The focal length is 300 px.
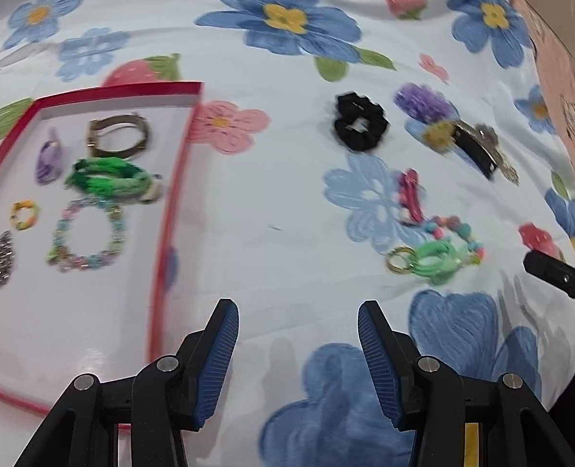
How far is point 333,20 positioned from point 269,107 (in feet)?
1.027

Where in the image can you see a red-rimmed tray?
(168, 185)

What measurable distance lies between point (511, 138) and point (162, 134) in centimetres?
64.2

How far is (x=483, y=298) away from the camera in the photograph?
192mm

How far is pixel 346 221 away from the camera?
23.3 cm

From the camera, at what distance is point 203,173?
23.0 centimetres

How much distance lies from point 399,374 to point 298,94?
0.309 m

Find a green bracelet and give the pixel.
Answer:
(110,177)

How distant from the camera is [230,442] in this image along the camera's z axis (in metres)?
0.124

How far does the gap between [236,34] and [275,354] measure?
16.14 inches

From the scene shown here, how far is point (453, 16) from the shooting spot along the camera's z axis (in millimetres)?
472

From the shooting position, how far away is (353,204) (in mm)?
245

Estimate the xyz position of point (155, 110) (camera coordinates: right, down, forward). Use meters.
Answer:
(-0.134, -0.123, 0.263)

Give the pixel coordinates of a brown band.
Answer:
(119, 135)

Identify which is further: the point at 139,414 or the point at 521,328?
the point at 521,328

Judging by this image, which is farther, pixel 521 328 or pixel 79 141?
pixel 79 141

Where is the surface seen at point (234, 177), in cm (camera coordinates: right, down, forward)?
(-4.3, -4.4, 23.3)

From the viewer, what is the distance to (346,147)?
0.281 meters

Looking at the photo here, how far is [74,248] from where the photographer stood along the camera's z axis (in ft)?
0.570

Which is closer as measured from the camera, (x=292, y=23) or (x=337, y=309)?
(x=337, y=309)

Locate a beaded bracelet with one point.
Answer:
[87,234]
